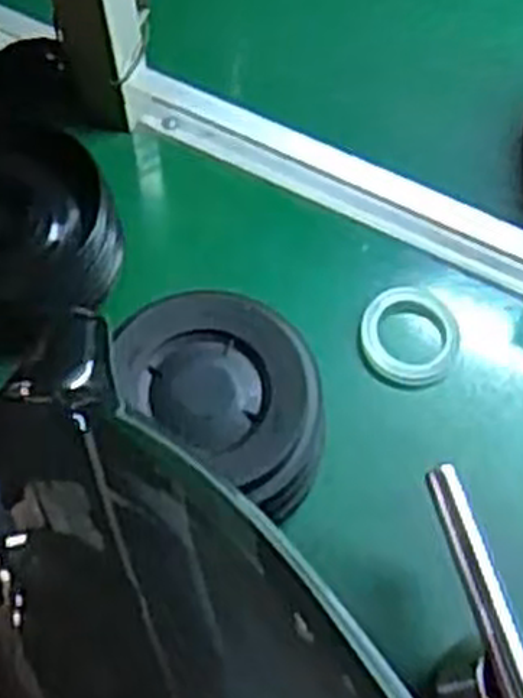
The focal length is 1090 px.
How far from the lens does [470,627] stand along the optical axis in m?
0.568

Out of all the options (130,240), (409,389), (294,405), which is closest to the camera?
(294,405)

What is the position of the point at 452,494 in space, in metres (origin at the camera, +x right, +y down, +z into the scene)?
(0.092, 0.069, 0.543)

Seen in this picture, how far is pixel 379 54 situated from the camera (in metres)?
0.717

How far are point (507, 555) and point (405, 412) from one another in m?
0.091

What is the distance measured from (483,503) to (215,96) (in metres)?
0.309

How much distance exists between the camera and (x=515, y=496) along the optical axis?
23.78 inches

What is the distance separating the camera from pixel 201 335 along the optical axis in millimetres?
581

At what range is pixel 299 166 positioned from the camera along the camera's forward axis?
2.234 feet

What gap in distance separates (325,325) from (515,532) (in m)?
0.154

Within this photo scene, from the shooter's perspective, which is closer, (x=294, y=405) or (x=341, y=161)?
(x=294, y=405)

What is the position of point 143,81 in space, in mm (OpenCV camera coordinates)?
(-78, -177, 706)

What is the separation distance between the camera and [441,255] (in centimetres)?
65.4

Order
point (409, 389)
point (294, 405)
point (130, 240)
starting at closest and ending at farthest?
point (294, 405) < point (409, 389) < point (130, 240)

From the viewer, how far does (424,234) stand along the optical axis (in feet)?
2.162

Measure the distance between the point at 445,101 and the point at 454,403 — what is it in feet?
0.664

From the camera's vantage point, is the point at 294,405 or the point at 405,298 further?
the point at 405,298

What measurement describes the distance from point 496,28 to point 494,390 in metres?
0.251

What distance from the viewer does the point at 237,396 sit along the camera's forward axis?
56.7 cm

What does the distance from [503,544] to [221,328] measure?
188mm

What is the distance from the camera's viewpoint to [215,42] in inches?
28.75

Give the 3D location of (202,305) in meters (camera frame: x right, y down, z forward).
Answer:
(-0.032, -0.024, 0.590)
